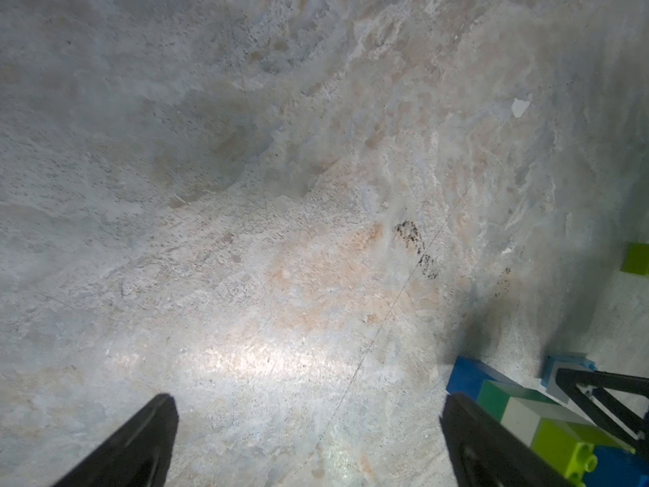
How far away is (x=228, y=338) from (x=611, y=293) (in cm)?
40.8

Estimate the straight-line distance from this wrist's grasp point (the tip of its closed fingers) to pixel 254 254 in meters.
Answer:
0.102

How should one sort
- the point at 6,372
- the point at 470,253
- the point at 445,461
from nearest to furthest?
the point at 6,372 → the point at 470,253 → the point at 445,461

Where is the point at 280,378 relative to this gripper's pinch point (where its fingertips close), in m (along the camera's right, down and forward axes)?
(-0.027, 0.039, 0.100)

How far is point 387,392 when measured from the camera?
229 millimetres

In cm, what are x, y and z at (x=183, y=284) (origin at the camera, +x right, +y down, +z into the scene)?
(-8.7, 2.4, 16.3)

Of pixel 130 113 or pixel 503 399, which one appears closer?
pixel 130 113

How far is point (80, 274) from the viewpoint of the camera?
14.4cm

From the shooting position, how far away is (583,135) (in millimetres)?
269

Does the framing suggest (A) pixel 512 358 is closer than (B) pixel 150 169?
No

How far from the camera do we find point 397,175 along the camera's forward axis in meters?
0.205

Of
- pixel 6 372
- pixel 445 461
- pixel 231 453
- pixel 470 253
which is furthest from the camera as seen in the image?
pixel 445 461

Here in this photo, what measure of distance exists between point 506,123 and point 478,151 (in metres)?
0.035

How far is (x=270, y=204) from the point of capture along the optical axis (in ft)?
0.574

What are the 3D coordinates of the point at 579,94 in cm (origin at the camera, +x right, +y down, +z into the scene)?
(22.6, -12.4, 25.9)

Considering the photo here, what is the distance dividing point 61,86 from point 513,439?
226 mm

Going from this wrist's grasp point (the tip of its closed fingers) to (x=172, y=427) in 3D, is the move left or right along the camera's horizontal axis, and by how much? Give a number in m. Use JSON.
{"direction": "left", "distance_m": 0.046}

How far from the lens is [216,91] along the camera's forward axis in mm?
156

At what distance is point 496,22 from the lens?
0.714ft

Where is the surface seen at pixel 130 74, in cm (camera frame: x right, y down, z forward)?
(-10.3, -8.3, 14.0)

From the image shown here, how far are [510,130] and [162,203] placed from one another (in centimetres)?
27.0

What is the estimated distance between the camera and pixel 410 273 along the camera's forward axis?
0.221 meters

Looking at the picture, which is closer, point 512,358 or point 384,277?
point 384,277

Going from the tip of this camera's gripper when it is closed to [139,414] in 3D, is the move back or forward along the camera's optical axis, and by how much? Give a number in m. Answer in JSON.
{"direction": "back", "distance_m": 0.017}

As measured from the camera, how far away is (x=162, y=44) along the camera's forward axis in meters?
0.144

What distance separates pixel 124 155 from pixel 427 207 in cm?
20.4

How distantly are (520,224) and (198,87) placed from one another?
0.906 feet
